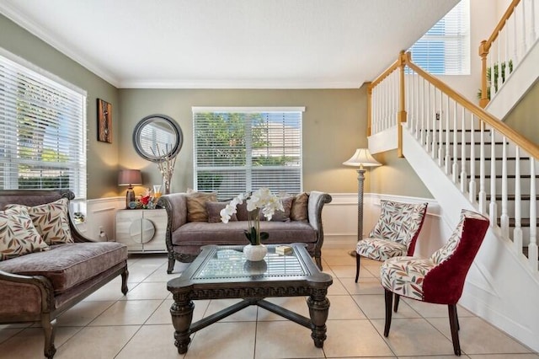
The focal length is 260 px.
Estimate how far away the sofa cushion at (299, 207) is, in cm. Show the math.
Edge pixels: (300, 193), (299, 221)
Physical size ≈ 37.0 cm
Size in pixels = √((300 - 299)² + (221 - 193)²) = 28 px
Distance = focal length · physical size / size in pixels = 260 · 37.0 / 28 = 343.6 cm
